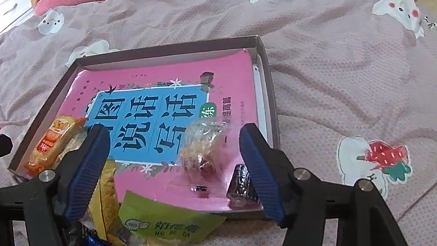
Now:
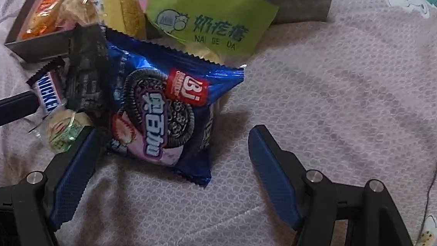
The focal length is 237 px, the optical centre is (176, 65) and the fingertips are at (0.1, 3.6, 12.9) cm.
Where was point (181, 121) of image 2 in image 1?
out of view
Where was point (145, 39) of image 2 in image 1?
[115, 233]
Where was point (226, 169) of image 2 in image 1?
out of view
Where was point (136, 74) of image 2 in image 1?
out of view
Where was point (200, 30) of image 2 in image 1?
[160, 228]
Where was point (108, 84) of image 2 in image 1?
out of view
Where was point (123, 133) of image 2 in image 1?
out of view
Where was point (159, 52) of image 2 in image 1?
out of view
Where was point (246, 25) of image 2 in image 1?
[198, 225]
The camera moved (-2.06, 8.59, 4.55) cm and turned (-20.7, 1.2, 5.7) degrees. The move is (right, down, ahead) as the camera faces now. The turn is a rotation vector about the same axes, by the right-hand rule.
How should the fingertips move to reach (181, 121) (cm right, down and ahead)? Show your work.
In image 1: out of view, so can't triangulate
Depth ≈ 10.7 cm
Right of the camera = (x − centre x) × depth / focal length = (181 − 176) × 10.7 / 237 = 0.2 cm
Down from the camera = (y − centre y) × depth / focal length = (121 − 65) × 10.7 / 237 = 2.5 cm
Offset = (right, down, depth) − fingertips = (0.2, 2.5, 10.7) − (0.1, 3.6, 12.9) = (0.1, -1.1, -2.2) cm
Is that point where the fingertips would close? maybe
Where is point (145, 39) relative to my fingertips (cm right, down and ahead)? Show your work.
In image 1: (115, 233)
Lens distortion: too large to triangulate
Depth ≈ 14.2 cm
Right of the camera = (x − centre x) × depth / focal length = (145 − 176) × 14.2 / 237 = -1.9 cm
Down from the camera = (y − centre y) × depth / focal length = (39 − 65) × 14.2 / 237 = -1.6 cm
Offset = (right, down, depth) − fingertips = (-1.9, -1.6, 14.2) − (0.1, 3.6, 12.9) = (-2.0, -5.2, 1.3) cm
Is that point where the fingertips would close? no
